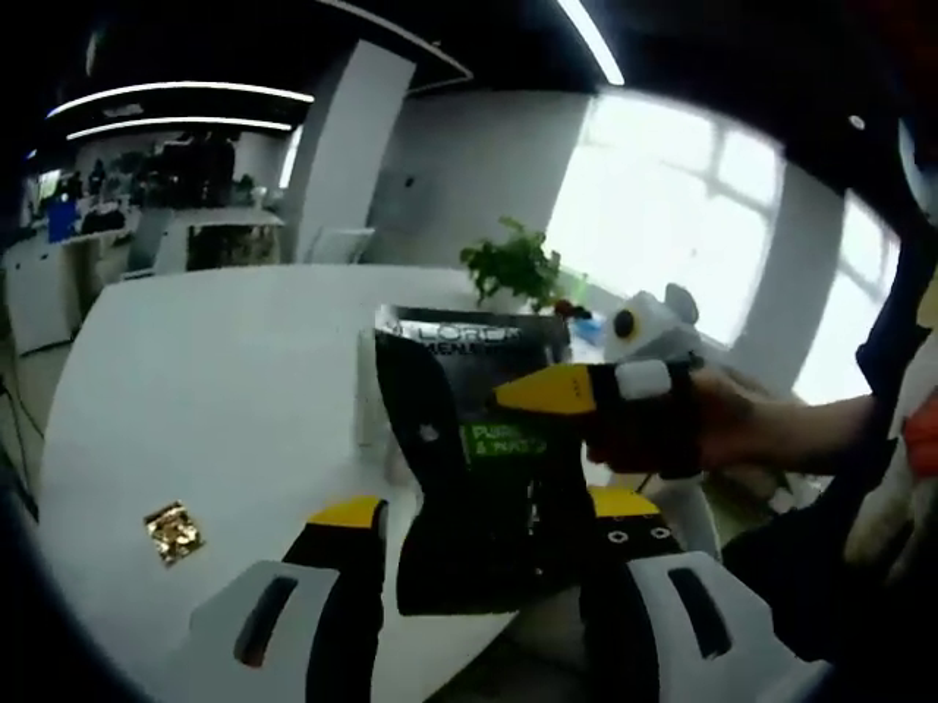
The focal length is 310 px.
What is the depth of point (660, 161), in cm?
180.9
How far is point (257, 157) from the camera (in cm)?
336.2
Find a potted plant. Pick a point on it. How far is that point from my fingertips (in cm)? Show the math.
Where the fingertips would meet: pixel (469, 469), depth ≈ 12.4 cm
Potted plant: pixel (516, 267), depth ≈ 102.5 cm
Ahead = object depth - fingertip depth = 102.5 - 12.4 = 90.1 cm
Right of the fingertips ≈ 14.1 cm
Down from the fingertips ≈ -32.9 cm
Straight-line distance = √(ahead² + right² + down²) = √(90.1² + 14.1² + (-32.9)²) = 96.9 cm
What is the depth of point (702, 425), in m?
0.158
